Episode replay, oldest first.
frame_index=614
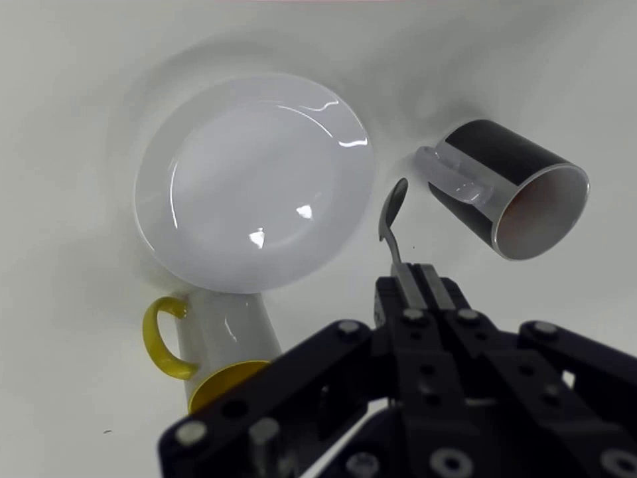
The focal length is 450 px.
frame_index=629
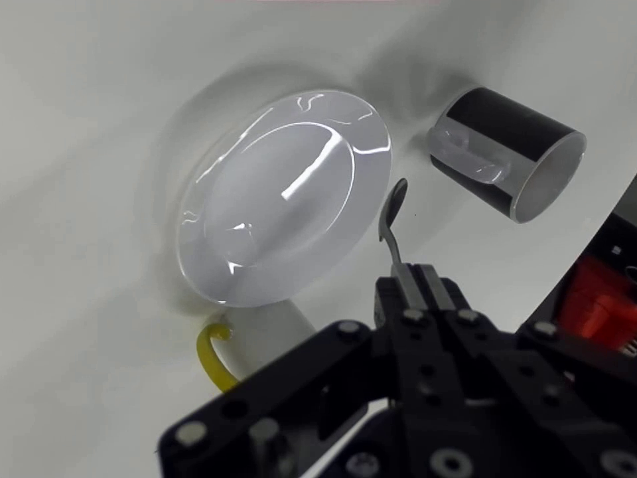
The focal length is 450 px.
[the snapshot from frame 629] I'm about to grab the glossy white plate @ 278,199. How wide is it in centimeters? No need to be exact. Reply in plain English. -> 19 centimetres wide.
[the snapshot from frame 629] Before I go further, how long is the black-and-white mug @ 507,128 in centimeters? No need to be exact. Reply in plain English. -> 13 centimetres end to end.
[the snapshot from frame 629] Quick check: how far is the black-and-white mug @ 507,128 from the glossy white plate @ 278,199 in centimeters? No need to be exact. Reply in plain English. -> Straight line: 20 centimetres.
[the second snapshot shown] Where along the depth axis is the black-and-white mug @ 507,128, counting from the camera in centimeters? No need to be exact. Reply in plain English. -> About 37 centimetres.
